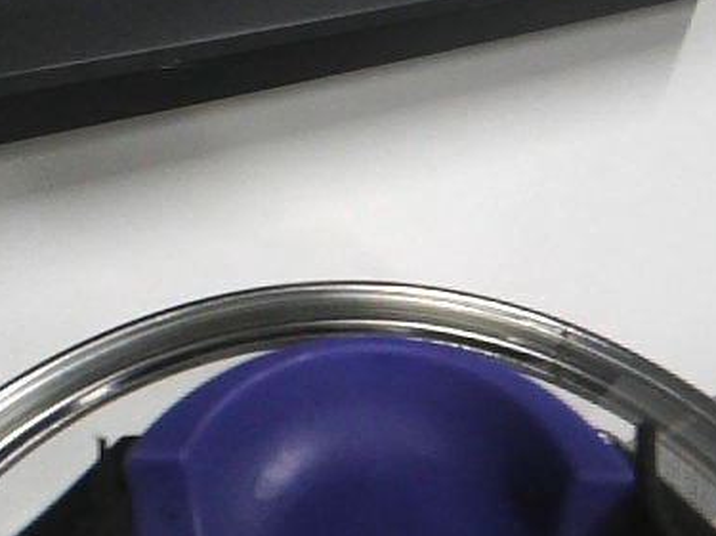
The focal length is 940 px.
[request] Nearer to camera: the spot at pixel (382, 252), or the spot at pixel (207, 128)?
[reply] the spot at pixel (207, 128)
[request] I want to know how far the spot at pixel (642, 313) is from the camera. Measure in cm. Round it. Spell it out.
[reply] fifty-six centimetres
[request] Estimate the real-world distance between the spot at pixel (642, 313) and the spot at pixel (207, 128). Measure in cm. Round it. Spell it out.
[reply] thirty-one centimetres
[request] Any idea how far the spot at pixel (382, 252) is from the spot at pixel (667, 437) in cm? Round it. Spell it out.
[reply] twenty-seven centimetres
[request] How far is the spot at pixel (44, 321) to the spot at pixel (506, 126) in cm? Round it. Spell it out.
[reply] twenty-three centimetres
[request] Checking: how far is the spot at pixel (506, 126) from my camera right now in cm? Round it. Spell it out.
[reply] forty-five centimetres
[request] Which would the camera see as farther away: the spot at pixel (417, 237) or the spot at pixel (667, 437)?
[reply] the spot at pixel (417, 237)
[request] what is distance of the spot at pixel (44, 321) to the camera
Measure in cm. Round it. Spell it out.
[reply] thirty-six centimetres
